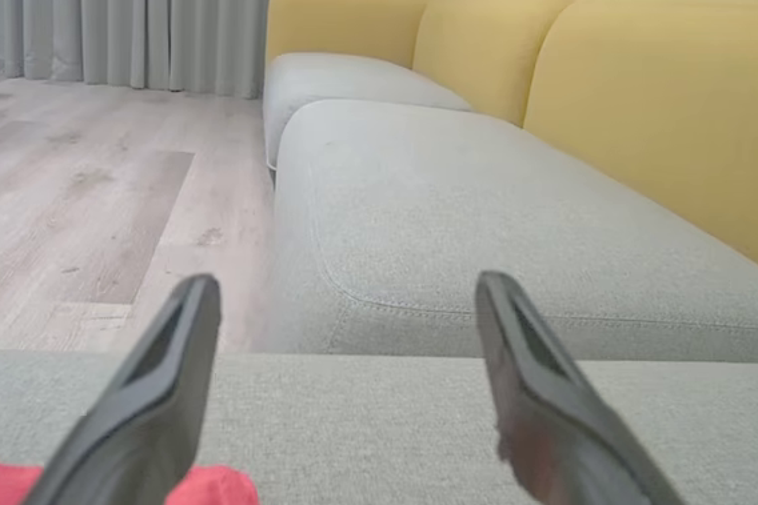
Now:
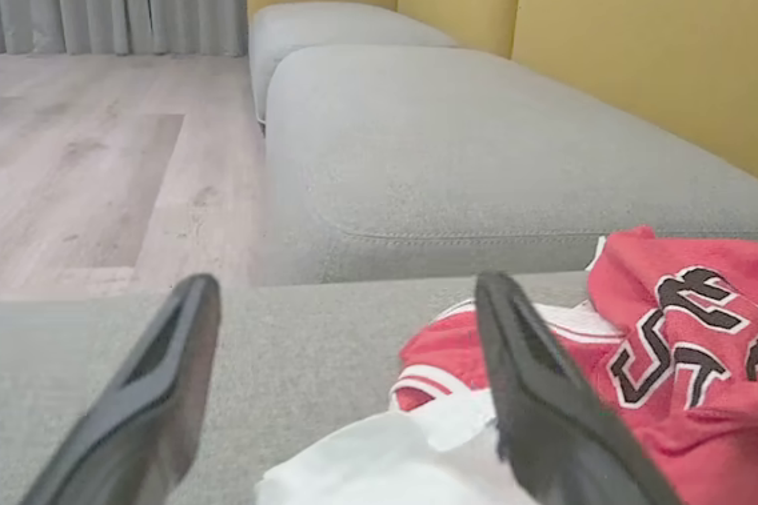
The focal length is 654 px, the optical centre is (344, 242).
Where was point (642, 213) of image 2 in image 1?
[655, 302]
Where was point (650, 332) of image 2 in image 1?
moved
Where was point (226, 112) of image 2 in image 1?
[236, 154]
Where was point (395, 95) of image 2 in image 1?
[410, 157]
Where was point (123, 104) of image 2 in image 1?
[134, 138]
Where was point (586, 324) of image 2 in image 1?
hidden
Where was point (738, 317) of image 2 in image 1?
moved
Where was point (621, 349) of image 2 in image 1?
hidden
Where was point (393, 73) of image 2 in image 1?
[408, 135]
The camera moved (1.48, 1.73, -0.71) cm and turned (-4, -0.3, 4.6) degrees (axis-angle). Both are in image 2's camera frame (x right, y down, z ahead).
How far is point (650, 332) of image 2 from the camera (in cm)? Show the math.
Same point in image 1: it moved, so can't triangulate
Depth by eye ≈ 27.2 cm
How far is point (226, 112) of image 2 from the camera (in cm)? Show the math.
Same point in image 1: (236, 154)
Lens distortion: small
Without the rotation = (236, 154) rotated by (4, 0.3, -4.6) degrees = (230, 116)
Shift in x = 230 − 226 = 4 px, too small to triangulate
Depth by eye ≈ 234.3 cm
